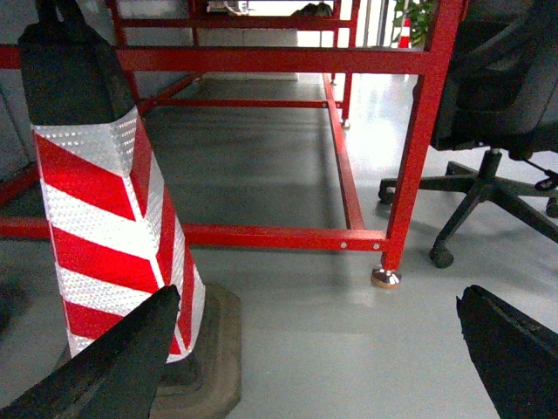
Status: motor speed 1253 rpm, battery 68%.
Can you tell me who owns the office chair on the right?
No, I can't tell from the photo.

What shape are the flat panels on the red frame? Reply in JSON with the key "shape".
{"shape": "rectangular"}

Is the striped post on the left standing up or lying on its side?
It is standing upright on its base.

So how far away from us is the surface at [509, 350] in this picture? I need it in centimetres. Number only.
7.6

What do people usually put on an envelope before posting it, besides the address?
A postage stamp

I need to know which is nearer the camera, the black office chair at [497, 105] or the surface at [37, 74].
surface at [37, 74]

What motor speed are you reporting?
1253 rpm

